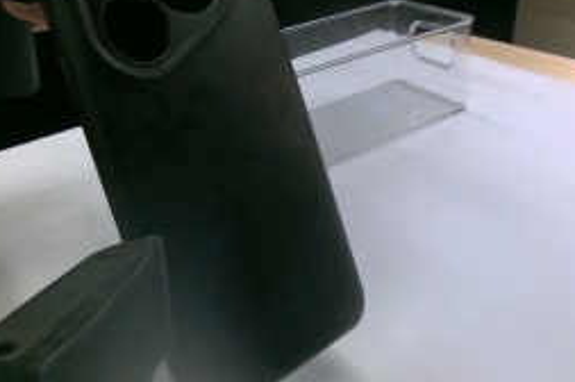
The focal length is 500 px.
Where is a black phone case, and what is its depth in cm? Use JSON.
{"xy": [182, 82], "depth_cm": 13.7}
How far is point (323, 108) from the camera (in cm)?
32.8
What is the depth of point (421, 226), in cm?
28.8
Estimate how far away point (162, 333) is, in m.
0.087
